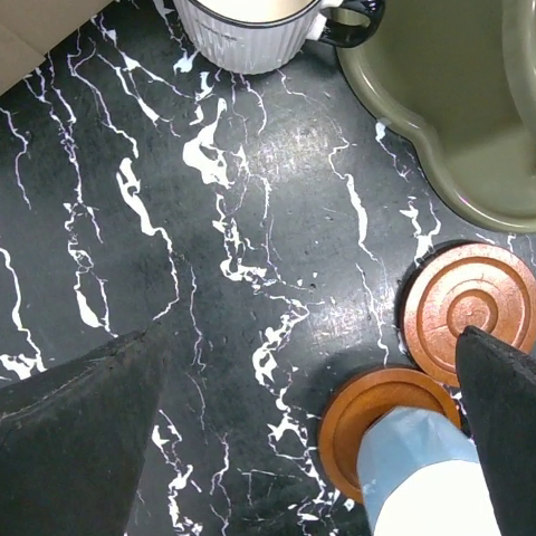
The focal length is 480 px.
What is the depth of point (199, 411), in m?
0.345
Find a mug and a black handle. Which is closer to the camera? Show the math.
Mug: at (249, 34), depth: about 24.0 cm
Black handle: at (345, 36), depth: about 28.5 cm
Compare the depths: 24.0 < 28.5
Closer: mug
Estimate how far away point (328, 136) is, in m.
0.336
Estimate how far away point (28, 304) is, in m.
0.318
